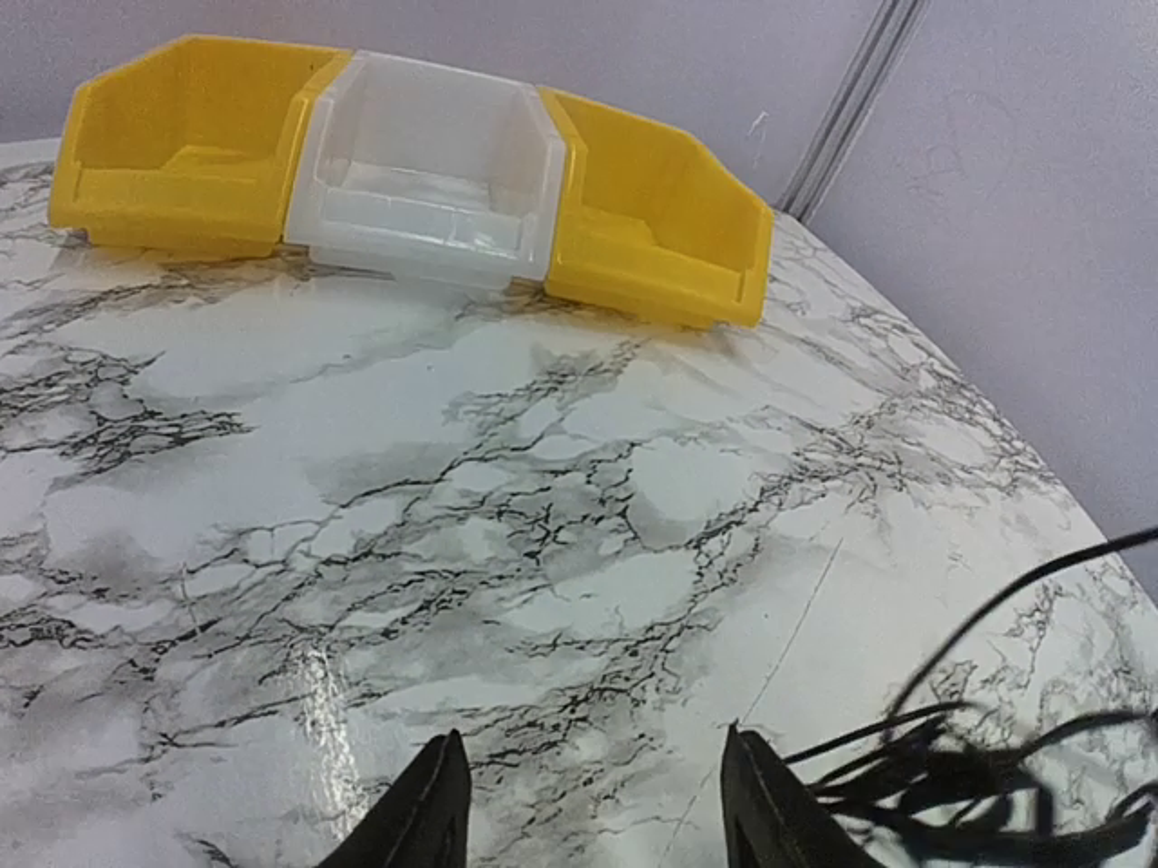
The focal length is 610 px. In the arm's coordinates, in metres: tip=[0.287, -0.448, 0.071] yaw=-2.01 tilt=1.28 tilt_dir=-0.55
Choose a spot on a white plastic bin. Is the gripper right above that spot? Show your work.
White plastic bin: pixel (431, 163)
Where the gripper would land: (513, 826)
Offset right in the picture ≈ -0.098 m
Offset up in the picture ≈ 0.375 m
Picture right, in the arm's axes = (cos(yaw), sin(yaw)) = (cos(-2.01), sin(-2.01)) = (-0.425, -0.905)
Picture up, in the arm's axes = (-sin(yaw), cos(yaw)) = (0.905, -0.425)
Move = offset right × picture right + offset up × picture up = -0.098 × (-0.425, -0.905) + 0.375 × (0.905, -0.425) = (0.381, -0.071) m
New position = tip + move = (0.287, -0.448) + (0.381, -0.071) = (0.668, -0.519) m
Distance to move = √(0.381² + (-0.071)²) = 0.388 m
Lined up (within 0.02 m)? 0.388 ≥ 0.02, so no
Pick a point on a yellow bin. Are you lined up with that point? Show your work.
Yellow bin: pixel (701, 226)
Where the gripper would land: (513, 826)
Offset right in the picture ≈ 0.079 m
Offset up in the picture ≈ 0.324 m
Picture right, in the arm's axes = (cos(yaw), sin(yaw)) = (cos(-2.01), sin(-2.01)) = (-0.425, -0.905)
Picture up, in the arm's axes = (-sin(yaw), cos(yaw)) = (0.905, -0.425)
Move = offset right × picture right + offset up × picture up = 0.079 × (-0.425, -0.905) + 0.324 × (0.905, -0.425) = (0.260, -0.209) m
New position = tip + move = (0.287, -0.448) + (0.260, -0.209) = (0.547, -0.657) m
Distance to move = √(0.260² + (-0.209)²) = 0.334 m
Lined up (within 0.02 m)? 0.334 ≥ 0.02, so no
